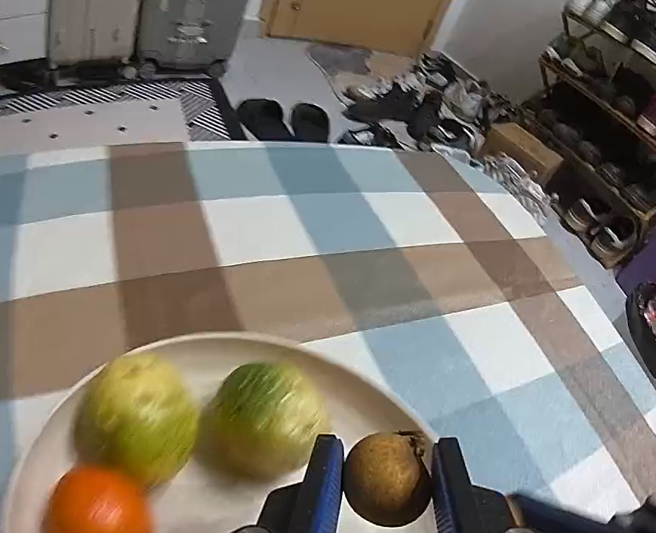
- the cream plate at (20, 499) distance from the small brown fruit at (386, 476) (inches): 6.1
- the cream plate at (20, 499) distance from lens (inches): 5.7
- farthest of the small brown fruit at (386, 476) and the surface at (401, 103): surface at (401, 103)
